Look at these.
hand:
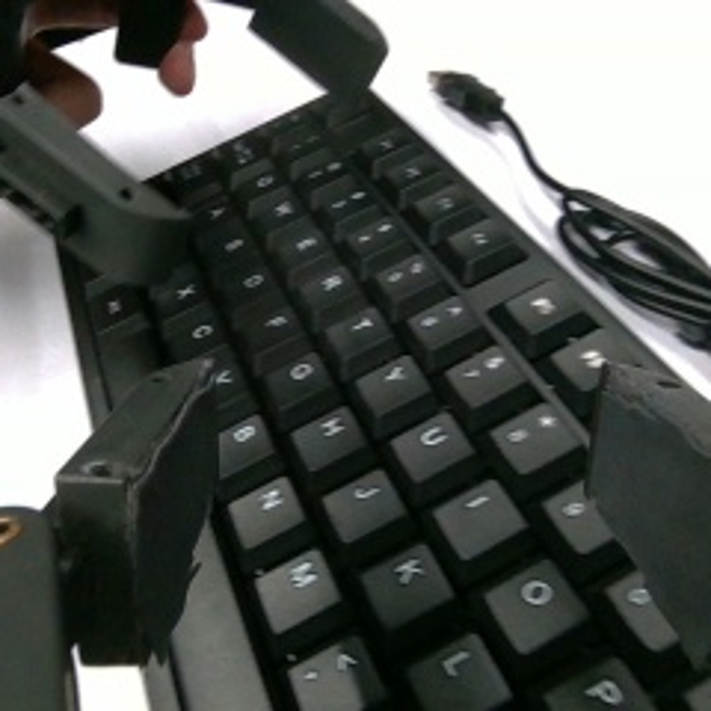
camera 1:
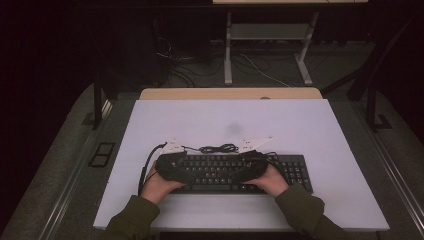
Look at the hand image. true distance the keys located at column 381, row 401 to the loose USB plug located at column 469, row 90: 14.7 centimeters
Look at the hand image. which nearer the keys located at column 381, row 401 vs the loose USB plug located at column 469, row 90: the keys
